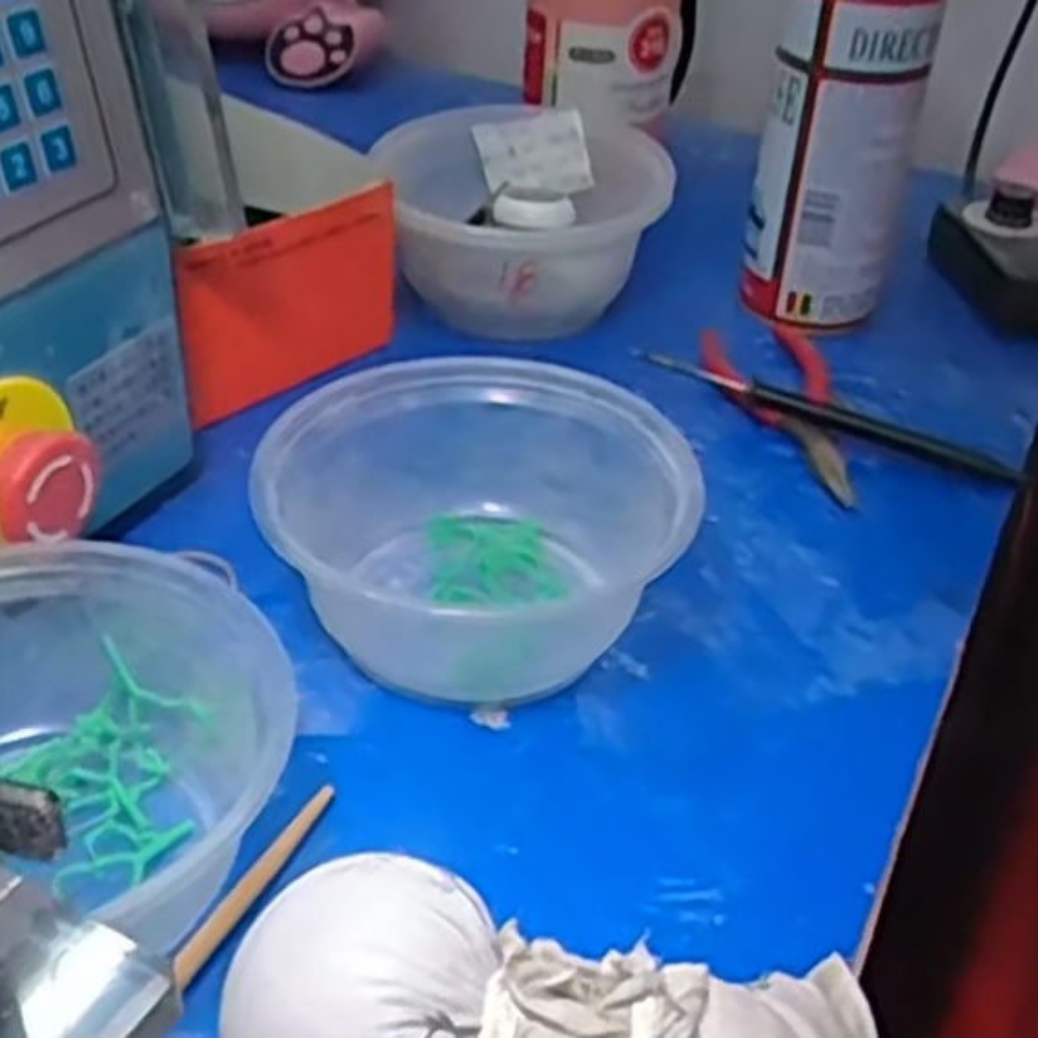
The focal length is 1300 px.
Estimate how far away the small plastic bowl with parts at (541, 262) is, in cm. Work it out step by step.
Opposite edges: (372, 167), (676, 169)
True size ~ 13.9 cm
Apparent size = sqrt((676 - 372)**2 + (169 - 167)**2) = 304 px
Distance from the camera = focal length * true size / apparent size = 1300 * 13.9 / 304 = 59.4 cm
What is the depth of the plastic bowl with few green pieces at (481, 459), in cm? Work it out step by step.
Opposite edges: (251, 505), (706, 505)
True size ~ 14.9 cm
Apparent size = 706 - 251 = 455 px
Distance from the camera = focal length * true size / apparent size = 1300 * 14.9 / 455 = 42.6 cm
